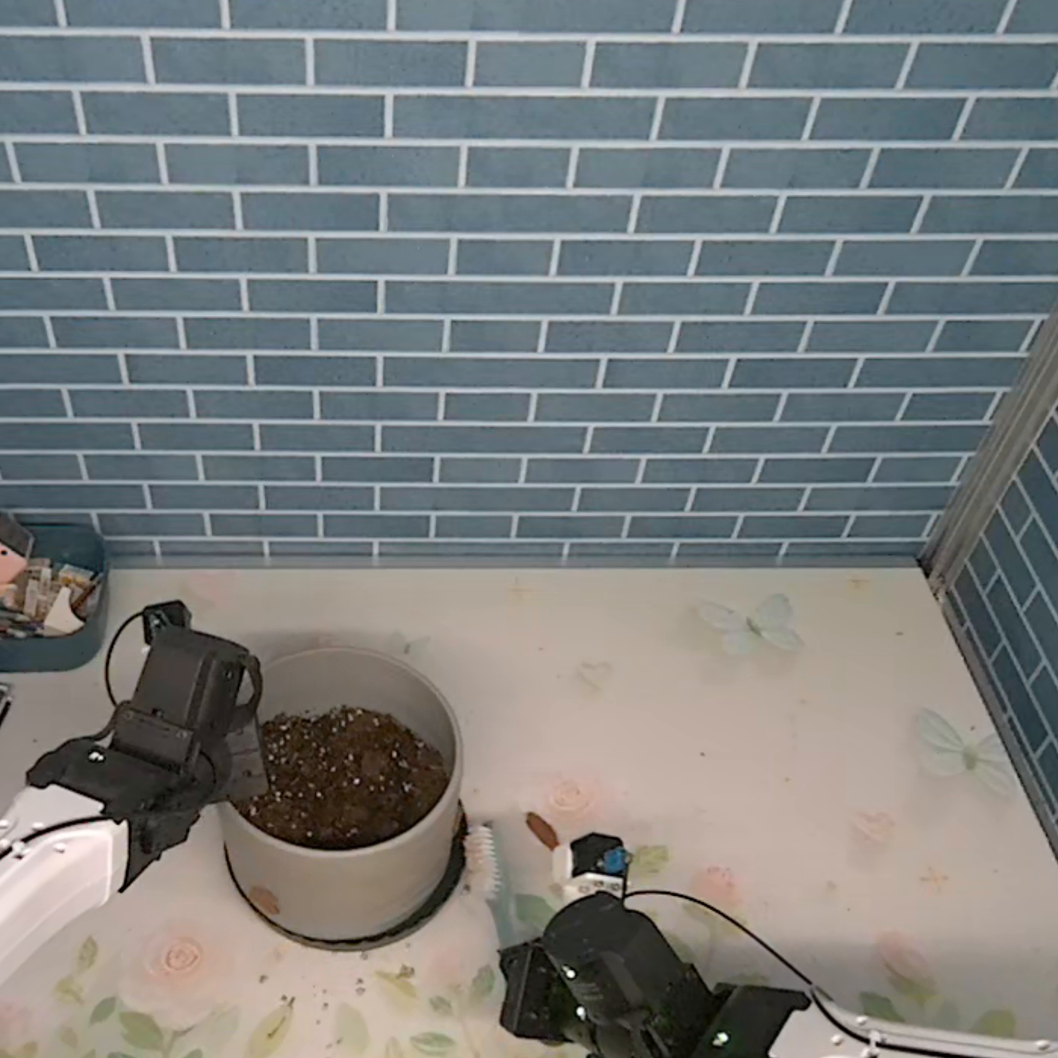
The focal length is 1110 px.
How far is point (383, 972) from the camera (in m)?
0.93
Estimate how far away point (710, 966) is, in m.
0.94
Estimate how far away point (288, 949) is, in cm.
93.6
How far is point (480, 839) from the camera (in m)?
0.94
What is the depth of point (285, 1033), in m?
0.90
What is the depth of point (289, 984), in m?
0.93
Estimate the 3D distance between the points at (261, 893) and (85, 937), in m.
0.17
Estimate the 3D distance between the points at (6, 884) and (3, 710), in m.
0.60
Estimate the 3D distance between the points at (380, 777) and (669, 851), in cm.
28.2
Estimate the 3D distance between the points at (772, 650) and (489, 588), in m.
0.30
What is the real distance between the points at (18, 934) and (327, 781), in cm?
42.0
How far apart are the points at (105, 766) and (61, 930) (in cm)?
9.7
